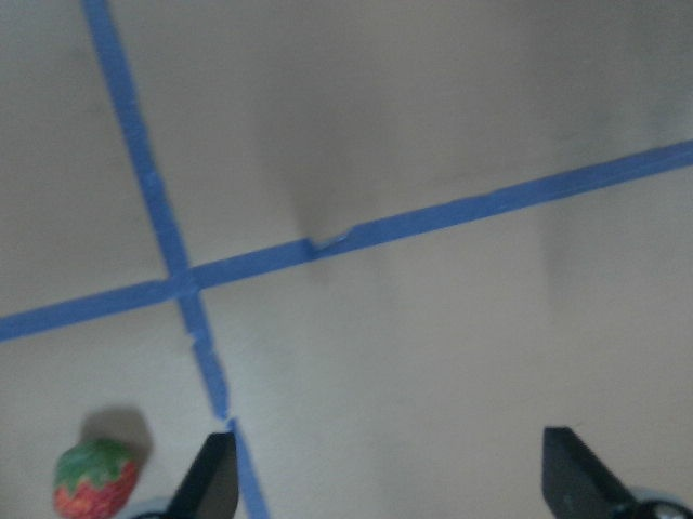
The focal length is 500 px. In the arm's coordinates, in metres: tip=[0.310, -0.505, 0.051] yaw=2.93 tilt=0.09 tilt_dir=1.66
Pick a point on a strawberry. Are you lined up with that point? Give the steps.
Strawberry: at (97, 470)
Going straight down, the gripper lands at: (374, 370)
Gap right in the image ≈ -0.111 m
Gap up in the image ≈ -0.028 m
Image right, in the arm's axes = (cos(yaw), sin(yaw)) = (cos(2.93), sin(2.93)) = (-0.978, 0.210)
Image up, in the arm's axes = (-sin(yaw), cos(yaw)) = (-0.210, -0.978)
Move = gap right × image right + gap up × image up = -0.111 × (-0.978, 0.210) + (-0.028) × (-0.210, -0.978) = (0.114, 0.004) m
Target = tip + move = (0.310, -0.505) + (0.114, 0.004) = (0.424, -0.501) m
Distance to move = √(0.114² + 0.004²) = 0.114 m
Lined up (within 0.02 m)? 0.114 ≥ 0.02, so no
